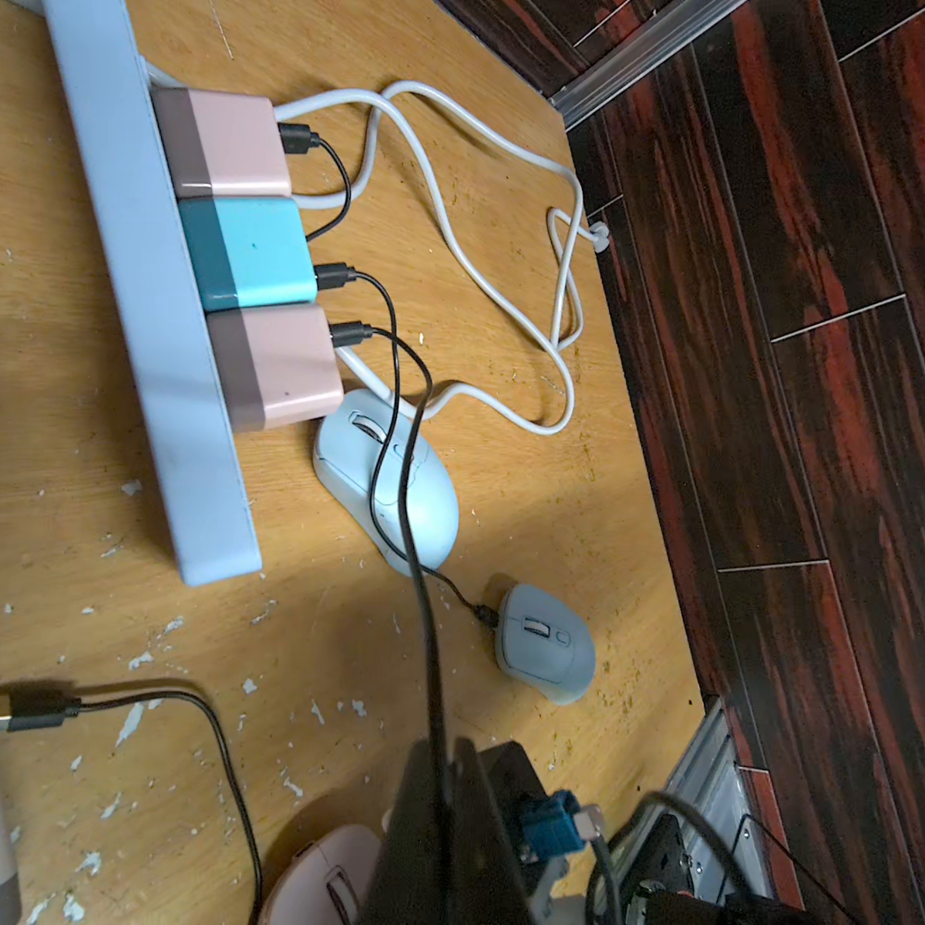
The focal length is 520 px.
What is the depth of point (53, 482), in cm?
18.7
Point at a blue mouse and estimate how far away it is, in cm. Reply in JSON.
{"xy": [354, 428], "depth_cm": 26.4}
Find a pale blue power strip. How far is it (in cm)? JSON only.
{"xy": [102, 72], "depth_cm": 18.0}
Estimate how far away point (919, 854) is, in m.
0.513
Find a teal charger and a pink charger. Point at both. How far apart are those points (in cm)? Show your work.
Teal charger: pixel (247, 239), depth ~ 20.1 cm
Pink charger: pixel (272, 344), depth ~ 20.1 cm
Gap across the image ~ 4.0 cm
Depth gap = 20.1 - 20.1 = 0.0 cm
Straight-line distance = sqrt(gap across the image**2 + depth gap**2) = sqrt(4.0**2 + 0.0**2) = 4.0 cm
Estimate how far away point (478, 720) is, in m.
0.324
